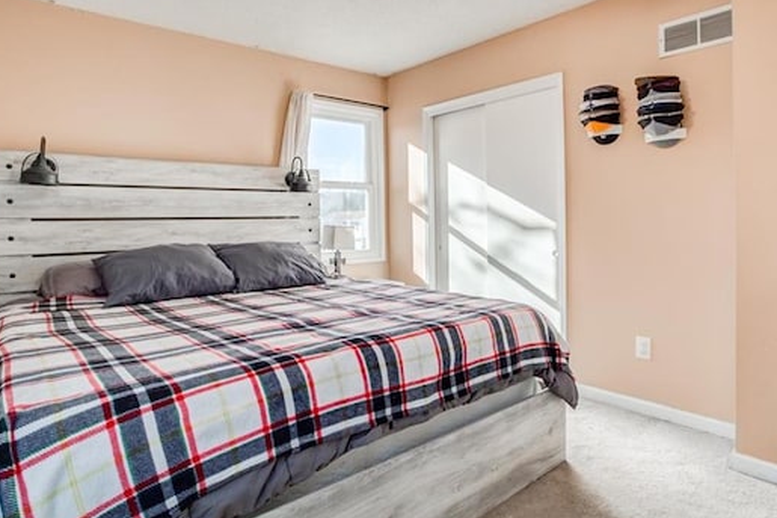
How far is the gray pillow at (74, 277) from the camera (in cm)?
262.1
